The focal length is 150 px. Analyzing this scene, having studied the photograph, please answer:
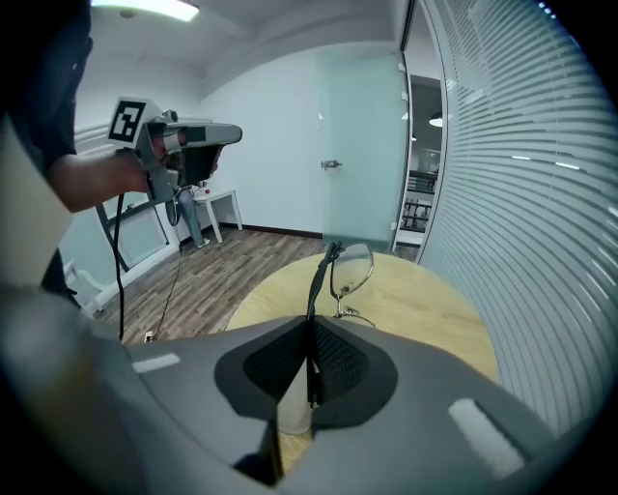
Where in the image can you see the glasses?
[348, 271]

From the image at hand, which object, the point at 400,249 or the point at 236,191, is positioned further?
the point at 236,191

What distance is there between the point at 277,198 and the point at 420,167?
203.0 cm

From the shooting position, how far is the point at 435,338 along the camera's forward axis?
23.4 centimetres

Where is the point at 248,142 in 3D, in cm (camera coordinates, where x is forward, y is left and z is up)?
(171.2, 87.9, 144.6)

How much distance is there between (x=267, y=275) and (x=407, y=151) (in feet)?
6.33

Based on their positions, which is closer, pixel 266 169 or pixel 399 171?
pixel 399 171

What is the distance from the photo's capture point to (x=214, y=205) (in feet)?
8.36

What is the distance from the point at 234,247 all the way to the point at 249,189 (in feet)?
3.04

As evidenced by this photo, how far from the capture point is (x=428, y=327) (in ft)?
0.86

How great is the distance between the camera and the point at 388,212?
1.56 m

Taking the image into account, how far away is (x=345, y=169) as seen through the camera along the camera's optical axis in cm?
150.0

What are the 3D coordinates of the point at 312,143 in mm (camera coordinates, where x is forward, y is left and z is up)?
(1472, -13, 1166)

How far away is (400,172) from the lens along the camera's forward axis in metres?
1.30

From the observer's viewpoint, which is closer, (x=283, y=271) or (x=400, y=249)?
(x=283, y=271)

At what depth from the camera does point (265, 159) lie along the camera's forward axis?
176.4 centimetres

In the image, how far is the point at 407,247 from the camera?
1882mm

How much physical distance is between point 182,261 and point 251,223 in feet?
4.19
